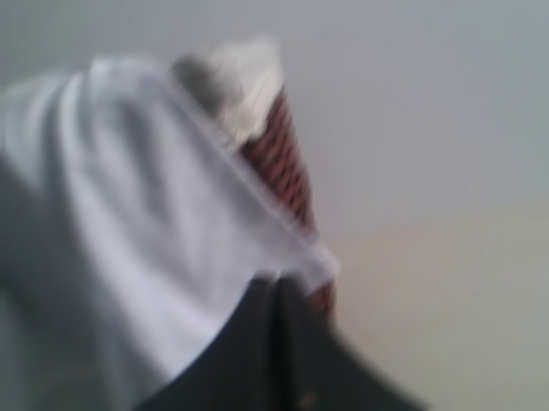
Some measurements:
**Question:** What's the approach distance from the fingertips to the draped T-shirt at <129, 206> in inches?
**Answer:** 4.1 inches

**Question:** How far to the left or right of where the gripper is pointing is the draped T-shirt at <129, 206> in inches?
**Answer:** left 2.9 inches

